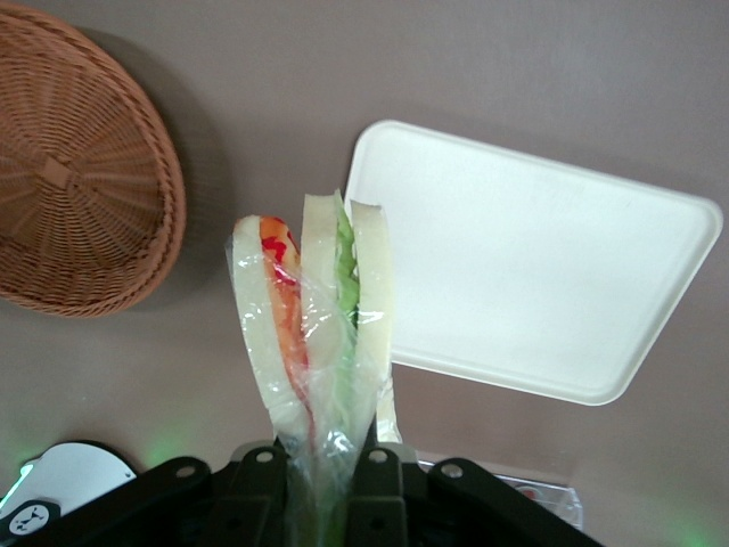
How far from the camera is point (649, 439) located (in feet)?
1.875

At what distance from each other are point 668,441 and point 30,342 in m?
0.834

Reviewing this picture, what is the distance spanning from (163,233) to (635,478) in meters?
0.673

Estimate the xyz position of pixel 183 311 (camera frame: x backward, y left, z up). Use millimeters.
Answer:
(-530, 221, -39)

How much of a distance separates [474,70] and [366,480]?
397 mm

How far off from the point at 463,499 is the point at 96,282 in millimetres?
511

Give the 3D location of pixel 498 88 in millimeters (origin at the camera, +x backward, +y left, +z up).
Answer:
(-411, -122, 178)

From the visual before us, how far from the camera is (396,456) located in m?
0.117

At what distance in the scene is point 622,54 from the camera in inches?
15.50

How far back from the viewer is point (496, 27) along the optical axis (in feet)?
1.281

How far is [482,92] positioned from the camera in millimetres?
413

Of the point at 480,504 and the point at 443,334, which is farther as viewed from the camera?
the point at 443,334

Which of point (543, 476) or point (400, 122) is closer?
point (400, 122)

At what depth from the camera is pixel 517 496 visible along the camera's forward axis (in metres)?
0.100

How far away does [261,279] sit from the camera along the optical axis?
0.147 m

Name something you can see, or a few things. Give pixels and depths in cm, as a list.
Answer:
- basket (81,194): 45.6 cm
- tray (530,276): 48.4 cm
- wrapped sandwich (317,331): 13.6 cm

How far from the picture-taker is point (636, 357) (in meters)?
0.520

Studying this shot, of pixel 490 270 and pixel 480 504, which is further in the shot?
pixel 490 270
